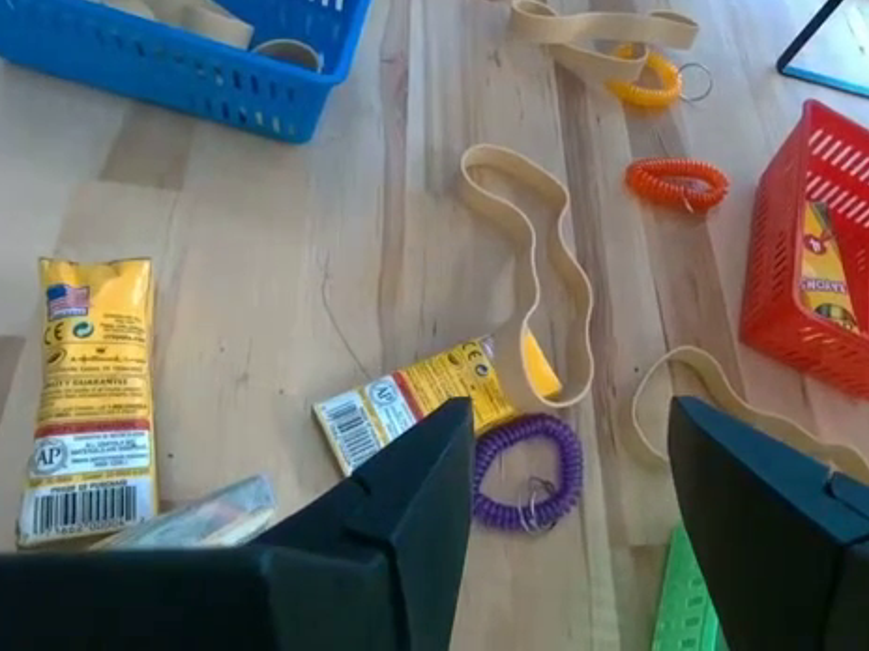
<question>Work out where to send the fingers, relative to themselves, to reach the blue basket at (160, 45). No need to be exact. Say it as you would aloud.</question>
<answer>Left by one hundred forty-nine millimetres, up by seventy-one millimetres, forward by one hundred fifty-one millimetres.</answer>
<question>Determine whether the small yellow packet at (405, 399) is within 300 millimetres of the end-effector fingertips.</question>
<answer>Yes.</answer>
